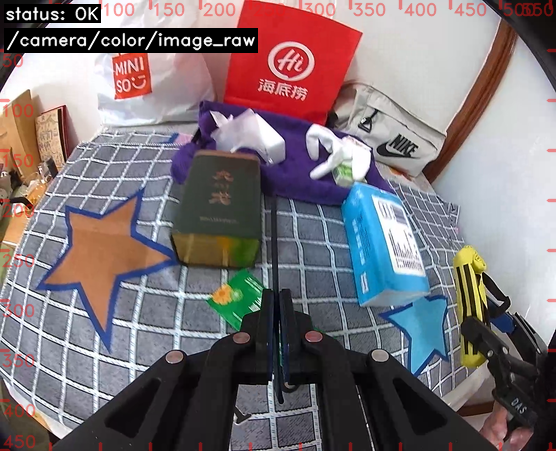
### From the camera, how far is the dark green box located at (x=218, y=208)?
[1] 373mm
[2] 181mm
2

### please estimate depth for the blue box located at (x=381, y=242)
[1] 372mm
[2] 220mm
2

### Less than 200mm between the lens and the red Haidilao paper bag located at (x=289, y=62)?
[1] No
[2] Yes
1

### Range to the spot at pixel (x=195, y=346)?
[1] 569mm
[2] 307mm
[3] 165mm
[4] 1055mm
3

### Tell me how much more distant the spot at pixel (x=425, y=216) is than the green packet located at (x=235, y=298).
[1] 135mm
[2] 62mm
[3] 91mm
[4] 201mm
4

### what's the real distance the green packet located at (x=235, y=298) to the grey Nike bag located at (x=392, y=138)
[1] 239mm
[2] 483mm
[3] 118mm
2

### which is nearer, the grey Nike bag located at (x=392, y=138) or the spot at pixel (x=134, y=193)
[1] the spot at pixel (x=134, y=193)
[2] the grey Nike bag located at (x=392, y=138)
1

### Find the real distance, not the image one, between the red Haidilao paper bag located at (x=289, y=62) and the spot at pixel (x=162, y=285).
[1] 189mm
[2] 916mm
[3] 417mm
3

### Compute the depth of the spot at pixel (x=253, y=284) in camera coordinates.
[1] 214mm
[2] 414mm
1

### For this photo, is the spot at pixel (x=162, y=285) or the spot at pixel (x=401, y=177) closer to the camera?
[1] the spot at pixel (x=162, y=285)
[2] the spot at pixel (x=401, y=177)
1

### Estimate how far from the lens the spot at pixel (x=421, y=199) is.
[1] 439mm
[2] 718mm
1

